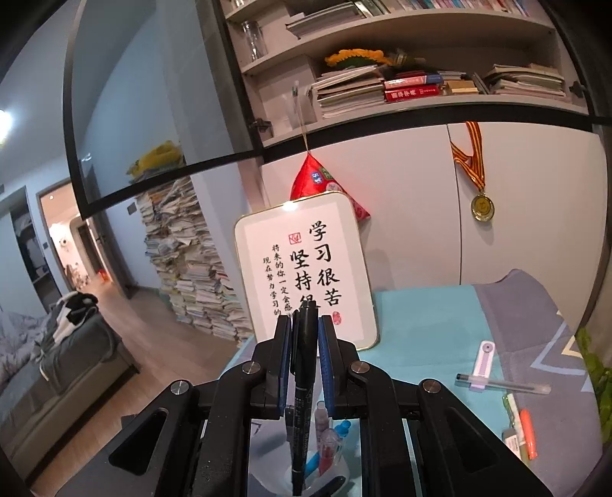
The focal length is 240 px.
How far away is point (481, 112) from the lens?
34.1 centimetres

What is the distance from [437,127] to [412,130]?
0.200 ft

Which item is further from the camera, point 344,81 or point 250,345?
point 344,81

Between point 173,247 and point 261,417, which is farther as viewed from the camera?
point 173,247

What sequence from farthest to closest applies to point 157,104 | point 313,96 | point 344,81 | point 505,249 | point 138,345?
point 138,345 > point 313,96 > point 344,81 > point 505,249 > point 157,104

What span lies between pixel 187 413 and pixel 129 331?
2319 mm

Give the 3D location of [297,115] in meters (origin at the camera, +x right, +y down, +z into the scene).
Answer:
(-0.019, -0.403, 0.562)

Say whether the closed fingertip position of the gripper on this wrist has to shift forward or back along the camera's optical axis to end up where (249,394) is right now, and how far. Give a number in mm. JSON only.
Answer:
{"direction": "back", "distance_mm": 62}

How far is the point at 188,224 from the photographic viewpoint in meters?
0.981

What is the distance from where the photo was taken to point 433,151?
430mm

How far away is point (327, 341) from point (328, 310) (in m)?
0.250

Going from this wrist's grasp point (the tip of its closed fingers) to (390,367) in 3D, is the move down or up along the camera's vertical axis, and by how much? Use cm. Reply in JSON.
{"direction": "down", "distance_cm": 11.0}

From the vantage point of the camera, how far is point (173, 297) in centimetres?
144.4

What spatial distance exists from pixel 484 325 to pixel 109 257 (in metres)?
3.696

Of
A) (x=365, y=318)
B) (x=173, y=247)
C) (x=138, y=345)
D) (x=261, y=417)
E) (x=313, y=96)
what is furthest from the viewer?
(x=138, y=345)

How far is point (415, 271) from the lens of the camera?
584mm

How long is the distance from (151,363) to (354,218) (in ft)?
5.081

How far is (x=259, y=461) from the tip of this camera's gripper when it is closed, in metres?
0.213

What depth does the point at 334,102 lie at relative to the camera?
0.523 meters

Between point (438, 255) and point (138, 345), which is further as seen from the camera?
point (138, 345)

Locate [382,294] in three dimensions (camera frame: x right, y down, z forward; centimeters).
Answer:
(15.5, 6.6, 44.6)

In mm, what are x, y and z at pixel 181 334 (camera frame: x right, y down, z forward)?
(-862, 511, 1437)

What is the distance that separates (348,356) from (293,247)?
0.892 feet

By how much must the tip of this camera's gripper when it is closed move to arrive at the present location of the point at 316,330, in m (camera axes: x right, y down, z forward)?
(0.005, -0.002, -0.016)

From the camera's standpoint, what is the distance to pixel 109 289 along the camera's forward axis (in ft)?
10.486

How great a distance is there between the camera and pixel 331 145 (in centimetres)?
52.7

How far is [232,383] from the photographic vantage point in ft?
0.225
